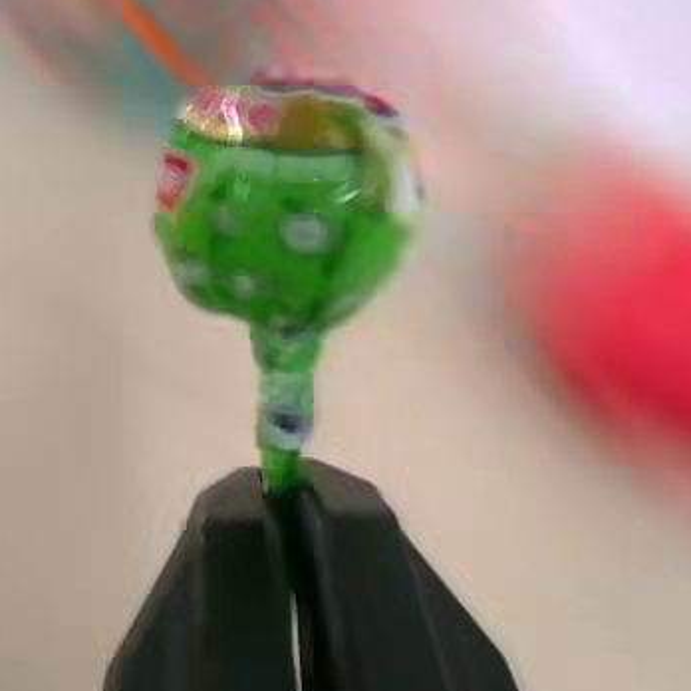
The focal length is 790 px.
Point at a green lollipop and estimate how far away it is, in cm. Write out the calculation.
Pixel: (288, 207)
Edges: (158, 201), (360, 307)
Size in the image = √((360 - 158)² + (307 - 201)²) = 228 px
True size ≈ 2.5 cm
Distance = focal length · true size / size in the image = 790 · 2.5 / 228 = 8.7 cm
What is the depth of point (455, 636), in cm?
6.7
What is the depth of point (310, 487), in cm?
8.4
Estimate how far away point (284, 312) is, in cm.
8.3
